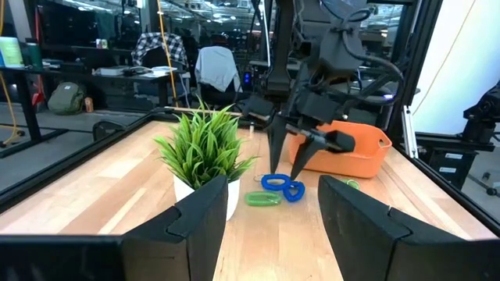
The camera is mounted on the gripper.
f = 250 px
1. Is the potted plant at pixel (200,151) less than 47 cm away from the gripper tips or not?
yes
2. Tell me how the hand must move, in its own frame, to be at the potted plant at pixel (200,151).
left: 7.1 cm; down: 5.4 cm; forward: 17.6 cm
